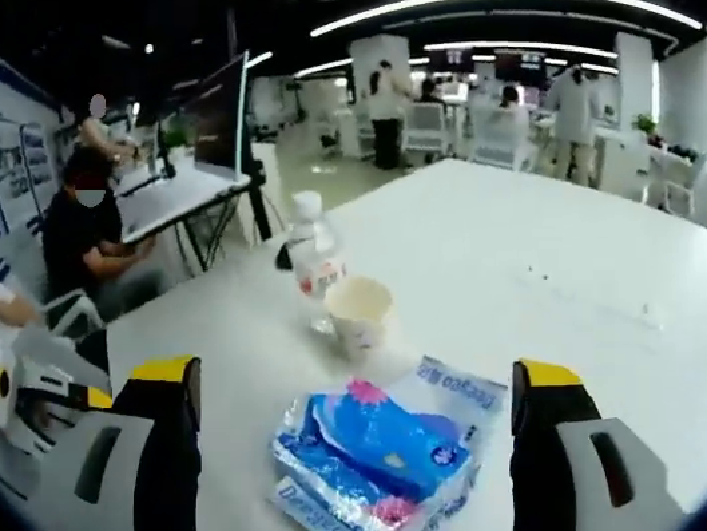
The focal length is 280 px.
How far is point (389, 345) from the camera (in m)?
0.317
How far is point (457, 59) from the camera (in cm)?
285.3
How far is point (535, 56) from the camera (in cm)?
218.3
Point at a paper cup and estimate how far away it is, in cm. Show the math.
Pixel: (358, 302)
Opposite edges: (348, 276), (376, 350)
Size in the image = sqrt((376 - 348)^2 + (350 - 276)^2) = 79 px
True size ≈ 8.7 cm
Distance from the camera = focal length * true size / size in the image = 280 * 8.7 / 79 = 30.8 cm
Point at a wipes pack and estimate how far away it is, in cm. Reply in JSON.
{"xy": [377, 462], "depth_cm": 15.2}
